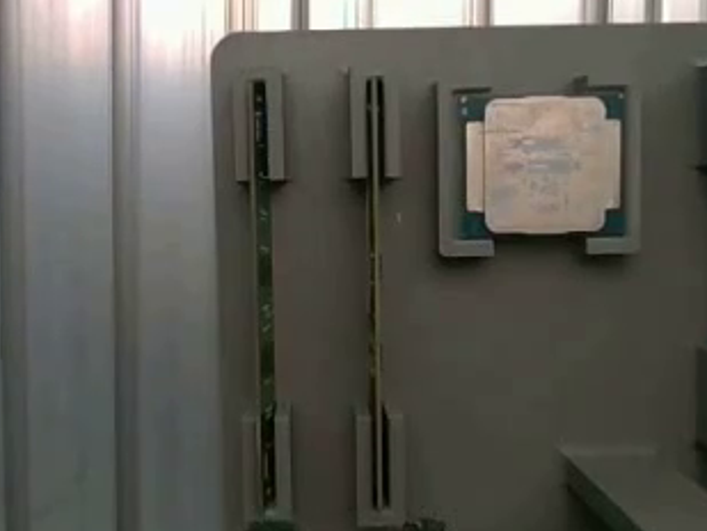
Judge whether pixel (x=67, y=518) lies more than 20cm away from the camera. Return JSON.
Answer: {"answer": true}
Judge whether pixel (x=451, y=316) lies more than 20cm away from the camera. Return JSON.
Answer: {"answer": true}
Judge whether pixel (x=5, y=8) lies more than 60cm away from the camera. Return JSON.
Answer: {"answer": false}
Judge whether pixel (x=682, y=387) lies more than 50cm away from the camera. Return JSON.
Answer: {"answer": false}
